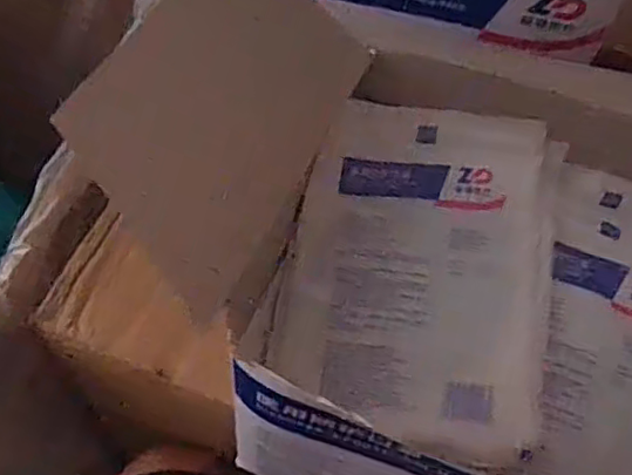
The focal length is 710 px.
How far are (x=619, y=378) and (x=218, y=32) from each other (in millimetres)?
364

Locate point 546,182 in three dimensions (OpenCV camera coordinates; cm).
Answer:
(13.0, -3.1, 39.7)

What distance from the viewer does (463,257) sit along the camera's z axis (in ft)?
1.245

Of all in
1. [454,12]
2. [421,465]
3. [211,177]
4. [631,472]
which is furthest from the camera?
[211,177]

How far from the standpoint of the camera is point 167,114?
1.709 feet

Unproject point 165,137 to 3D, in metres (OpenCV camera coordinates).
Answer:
(-0.110, -0.073, 0.517)

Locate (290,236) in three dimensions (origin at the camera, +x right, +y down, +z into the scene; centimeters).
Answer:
(-1.4, -0.1, 39.5)

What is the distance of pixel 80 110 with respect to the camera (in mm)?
515

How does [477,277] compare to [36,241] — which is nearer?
[477,277]

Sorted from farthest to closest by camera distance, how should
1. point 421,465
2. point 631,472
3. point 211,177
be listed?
point 211,177, point 631,472, point 421,465

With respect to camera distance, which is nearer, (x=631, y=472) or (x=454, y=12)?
(x=631, y=472)

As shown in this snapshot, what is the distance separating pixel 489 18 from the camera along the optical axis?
1.515 feet

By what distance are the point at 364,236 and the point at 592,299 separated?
0.128 meters

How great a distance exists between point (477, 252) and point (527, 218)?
0.035m

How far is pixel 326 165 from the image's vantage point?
0.405 meters

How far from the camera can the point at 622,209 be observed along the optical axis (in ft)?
1.328

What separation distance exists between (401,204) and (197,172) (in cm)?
18.4

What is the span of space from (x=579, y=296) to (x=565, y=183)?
0.214 ft

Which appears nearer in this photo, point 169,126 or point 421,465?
point 421,465

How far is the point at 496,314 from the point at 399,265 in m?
0.057

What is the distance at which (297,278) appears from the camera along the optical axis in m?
0.382

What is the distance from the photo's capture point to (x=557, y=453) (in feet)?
1.132

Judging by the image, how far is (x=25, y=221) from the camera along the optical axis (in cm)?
50.5
